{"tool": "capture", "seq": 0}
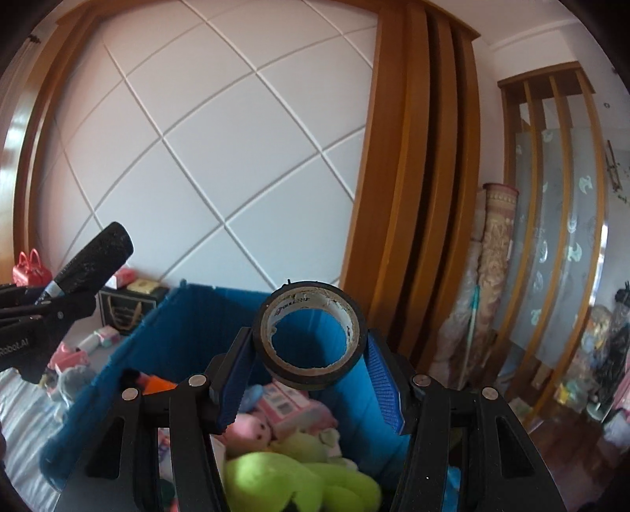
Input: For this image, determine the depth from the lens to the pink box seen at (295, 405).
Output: 36.4 centimetres
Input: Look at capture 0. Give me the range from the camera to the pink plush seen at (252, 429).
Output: 23.2 centimetres
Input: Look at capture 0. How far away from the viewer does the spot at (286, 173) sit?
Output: 77.8 centimetres
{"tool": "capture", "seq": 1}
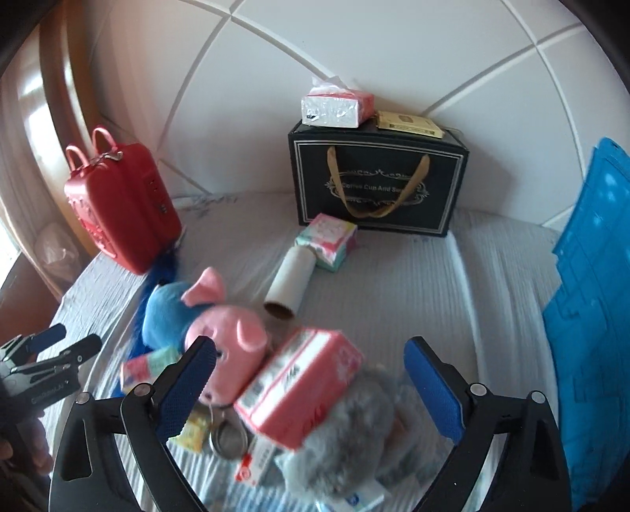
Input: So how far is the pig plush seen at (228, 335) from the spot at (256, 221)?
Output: 29.6 centimetres
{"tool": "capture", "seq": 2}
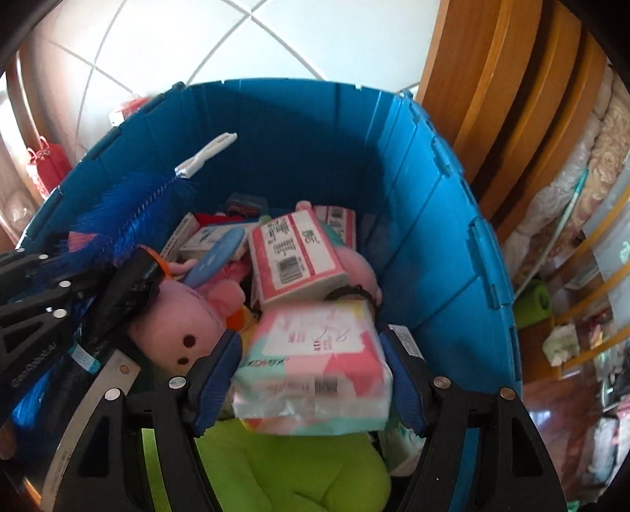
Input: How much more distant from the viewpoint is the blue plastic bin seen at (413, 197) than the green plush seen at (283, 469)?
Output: 12.9 centimetres
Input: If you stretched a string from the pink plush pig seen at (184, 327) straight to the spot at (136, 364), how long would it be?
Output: 5.3 centimetres
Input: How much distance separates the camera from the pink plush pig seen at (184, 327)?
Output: 12.4 centimetres
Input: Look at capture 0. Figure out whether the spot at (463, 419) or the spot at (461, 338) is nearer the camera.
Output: The spot at (463, 419)
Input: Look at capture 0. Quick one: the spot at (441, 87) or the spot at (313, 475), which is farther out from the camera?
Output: The spot at (441, 87)
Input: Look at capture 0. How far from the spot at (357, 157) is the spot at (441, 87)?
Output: 47.1 centimetres
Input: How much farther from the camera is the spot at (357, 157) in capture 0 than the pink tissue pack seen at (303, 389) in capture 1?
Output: 62.1 centimetres
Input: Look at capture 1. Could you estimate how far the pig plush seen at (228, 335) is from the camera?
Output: 22.6 centimetres
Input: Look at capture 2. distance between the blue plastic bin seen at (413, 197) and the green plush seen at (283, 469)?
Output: 25.9 centimetres
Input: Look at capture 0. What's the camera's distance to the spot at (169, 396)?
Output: 6.3 centimetres
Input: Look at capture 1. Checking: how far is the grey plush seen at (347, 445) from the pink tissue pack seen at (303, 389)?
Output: 5.9 centimetres
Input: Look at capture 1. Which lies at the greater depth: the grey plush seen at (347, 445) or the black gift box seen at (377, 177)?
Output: The black gift box
